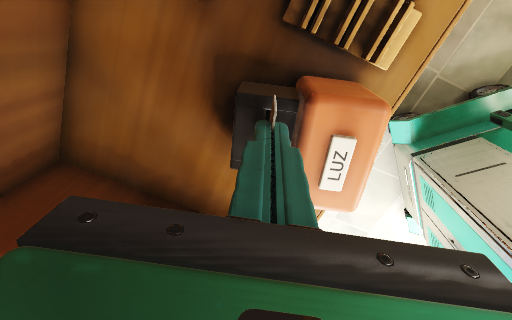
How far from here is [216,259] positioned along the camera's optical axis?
0.065 metres

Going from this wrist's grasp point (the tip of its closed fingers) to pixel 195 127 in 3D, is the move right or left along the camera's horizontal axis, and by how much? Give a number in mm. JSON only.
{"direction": "left", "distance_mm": 84}

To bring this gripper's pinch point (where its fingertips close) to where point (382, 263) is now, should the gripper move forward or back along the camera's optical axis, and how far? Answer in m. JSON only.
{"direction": "back", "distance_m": 0.136}

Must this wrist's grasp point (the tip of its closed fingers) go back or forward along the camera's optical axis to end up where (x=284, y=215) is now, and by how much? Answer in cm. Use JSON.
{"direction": "back", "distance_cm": 10.5}

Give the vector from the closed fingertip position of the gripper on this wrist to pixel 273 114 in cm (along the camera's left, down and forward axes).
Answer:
(-0.1, -1.2, -2.5)

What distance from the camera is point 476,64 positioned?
36.41 inches

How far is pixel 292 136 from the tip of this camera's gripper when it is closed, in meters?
0.050

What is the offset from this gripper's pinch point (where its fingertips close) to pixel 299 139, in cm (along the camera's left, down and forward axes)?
(-2.5, 0.2, 1.3)

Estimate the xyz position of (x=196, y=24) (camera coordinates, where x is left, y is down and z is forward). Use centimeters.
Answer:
(6.0, -13.7, 26.6)

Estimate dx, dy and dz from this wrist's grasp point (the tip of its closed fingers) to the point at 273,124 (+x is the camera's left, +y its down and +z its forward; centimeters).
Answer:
(-0.1, -0.6, -2.2)

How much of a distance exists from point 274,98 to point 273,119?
0.037 m

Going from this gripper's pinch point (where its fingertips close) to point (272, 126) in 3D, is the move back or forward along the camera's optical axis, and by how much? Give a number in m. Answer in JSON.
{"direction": "back", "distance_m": 0.022}

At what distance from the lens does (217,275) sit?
6.0cm

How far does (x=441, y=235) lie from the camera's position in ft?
2.606

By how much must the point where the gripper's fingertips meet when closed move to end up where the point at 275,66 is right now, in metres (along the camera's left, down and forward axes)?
(-0.010, -0.081, 0.073)

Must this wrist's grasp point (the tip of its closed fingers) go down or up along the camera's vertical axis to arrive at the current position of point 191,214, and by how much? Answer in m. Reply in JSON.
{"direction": "down", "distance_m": 0.036}

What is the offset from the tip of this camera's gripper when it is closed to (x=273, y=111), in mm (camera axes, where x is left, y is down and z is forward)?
(-2, -15, -19)

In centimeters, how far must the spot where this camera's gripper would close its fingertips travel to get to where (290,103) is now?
4.8
